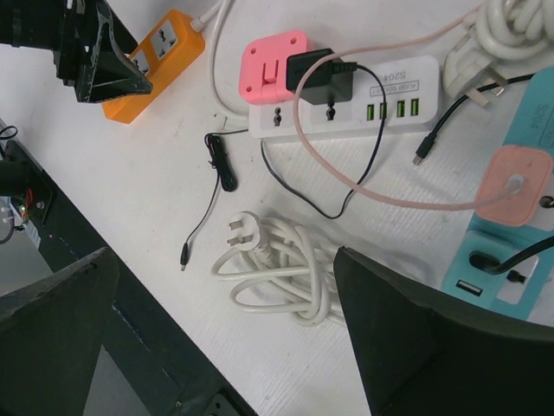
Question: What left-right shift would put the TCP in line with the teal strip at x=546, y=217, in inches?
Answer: 8 in to the right, more or less.

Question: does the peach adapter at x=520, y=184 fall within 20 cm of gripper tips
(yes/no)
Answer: Yes

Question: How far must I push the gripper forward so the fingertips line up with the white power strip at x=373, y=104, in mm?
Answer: About 161 mm along the axis.

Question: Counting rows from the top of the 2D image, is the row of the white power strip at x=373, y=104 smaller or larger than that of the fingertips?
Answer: The row number is smaller for the white power strip at x=373, y=104.

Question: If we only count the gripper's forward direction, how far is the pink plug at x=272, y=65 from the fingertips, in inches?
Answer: Around 9 in to go.

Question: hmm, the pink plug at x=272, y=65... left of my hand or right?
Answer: Pretty sure it's right.

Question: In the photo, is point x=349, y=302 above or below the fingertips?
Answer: Point x=349, y=302 appears below the fingertips in the photo.

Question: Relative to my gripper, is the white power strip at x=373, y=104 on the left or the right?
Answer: That's right.

